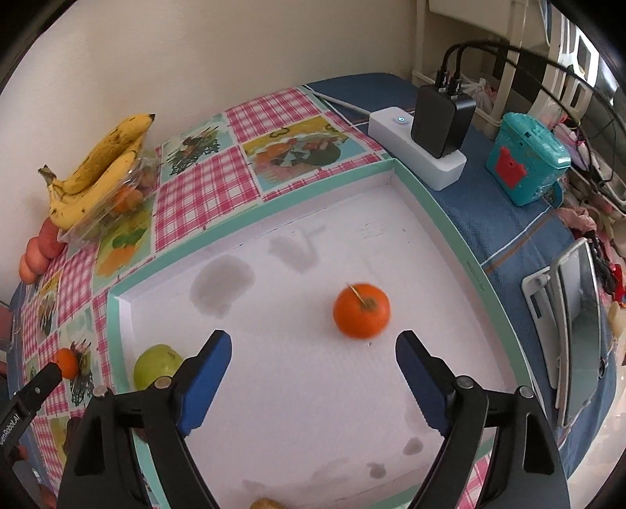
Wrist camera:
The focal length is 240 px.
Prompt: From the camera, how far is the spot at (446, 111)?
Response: The distance from the camera to the spot at (446, 111) is 141 mm.

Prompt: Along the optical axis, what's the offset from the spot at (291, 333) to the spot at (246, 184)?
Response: The spot at (246, 184) is more remote from the camera than the spot at (291, 333) by 59 mm.

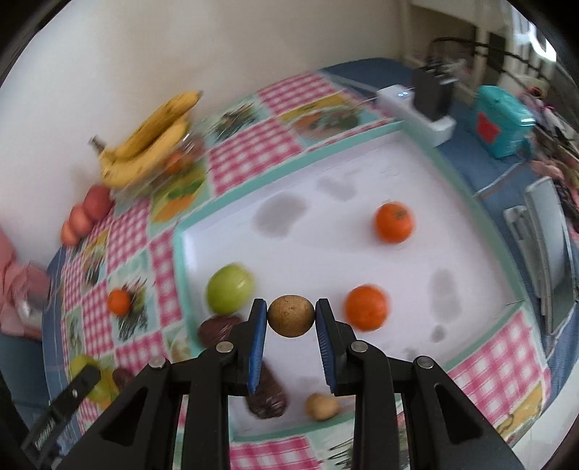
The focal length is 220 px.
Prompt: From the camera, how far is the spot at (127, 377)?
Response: The distance from the camera to the spot at (127, 377) is 179 mm.

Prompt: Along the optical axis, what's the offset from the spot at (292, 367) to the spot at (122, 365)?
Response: The spot at (122, 365) is more remote from the camera than the spot at (292, 367) by 46 mm.

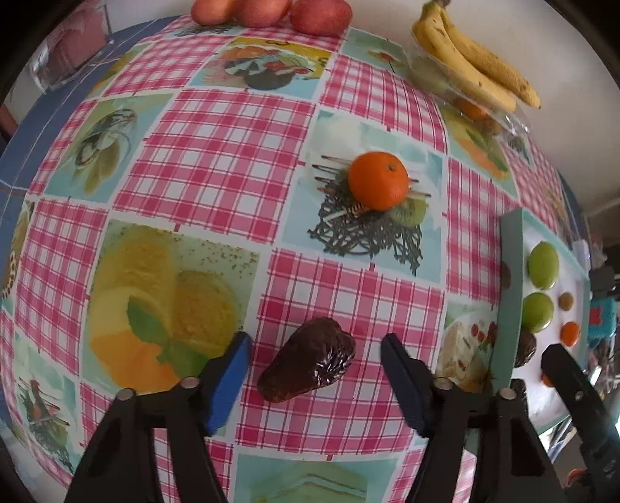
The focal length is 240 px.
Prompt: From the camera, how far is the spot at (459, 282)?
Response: The distance from the camera to the spot at (459, 282) is 158 mm.

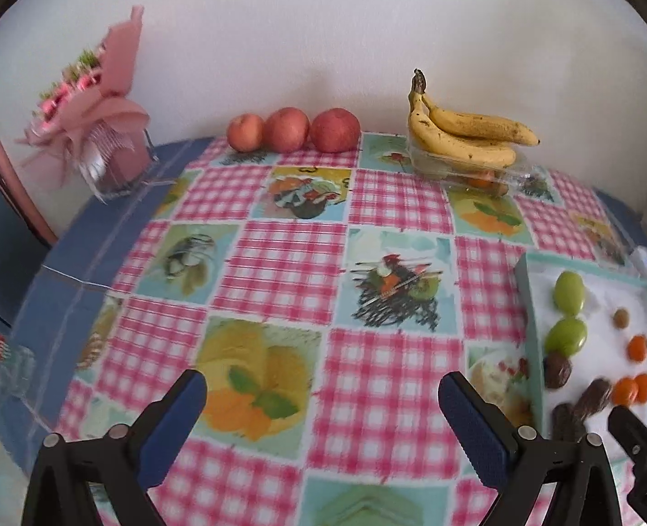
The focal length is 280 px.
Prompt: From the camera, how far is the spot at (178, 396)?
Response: The distance from the camera to the spot at (178, 396) is 77 mm.

